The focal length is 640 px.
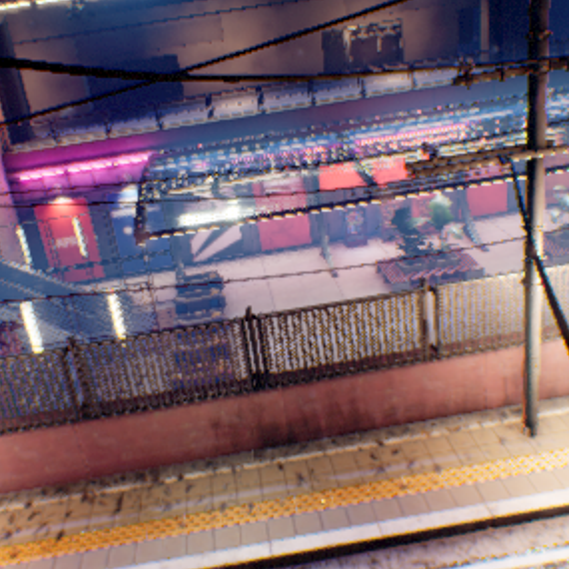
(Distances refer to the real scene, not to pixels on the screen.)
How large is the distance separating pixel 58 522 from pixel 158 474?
4.92 feet

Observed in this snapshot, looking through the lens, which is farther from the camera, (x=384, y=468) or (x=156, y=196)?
(x=156, y=196)

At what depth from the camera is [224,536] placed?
27.3 ft

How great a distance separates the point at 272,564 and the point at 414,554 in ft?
5.67

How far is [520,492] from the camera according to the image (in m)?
8.48

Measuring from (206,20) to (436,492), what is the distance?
1805 inches

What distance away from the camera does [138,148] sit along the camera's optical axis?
30234 millimetres

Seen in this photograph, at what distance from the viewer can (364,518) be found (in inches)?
329

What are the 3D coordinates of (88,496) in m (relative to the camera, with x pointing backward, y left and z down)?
(-9.25, 2.86, 3.04)

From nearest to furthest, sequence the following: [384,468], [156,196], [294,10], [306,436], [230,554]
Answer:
[230,554] → [384,468] → [306,436] → [156,196] → [294,10]

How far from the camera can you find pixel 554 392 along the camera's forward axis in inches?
395

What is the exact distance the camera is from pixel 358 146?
31684mm

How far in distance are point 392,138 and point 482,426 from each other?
79.0ft

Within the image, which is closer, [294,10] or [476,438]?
[476,438]

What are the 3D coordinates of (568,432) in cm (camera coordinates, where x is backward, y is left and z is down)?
(-941, -398, 206)

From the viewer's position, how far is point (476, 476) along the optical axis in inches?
347

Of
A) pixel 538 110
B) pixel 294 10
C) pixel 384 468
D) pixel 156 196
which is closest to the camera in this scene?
pixel 538 110

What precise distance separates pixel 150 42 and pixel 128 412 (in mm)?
44318

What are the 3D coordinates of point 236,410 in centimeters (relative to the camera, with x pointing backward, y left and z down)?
(-940, 73, 181)

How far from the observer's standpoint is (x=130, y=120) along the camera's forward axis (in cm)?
4342

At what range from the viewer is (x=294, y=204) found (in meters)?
32.3

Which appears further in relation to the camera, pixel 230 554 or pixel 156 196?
pixel 156 196

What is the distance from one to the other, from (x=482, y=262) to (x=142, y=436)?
22.9 m
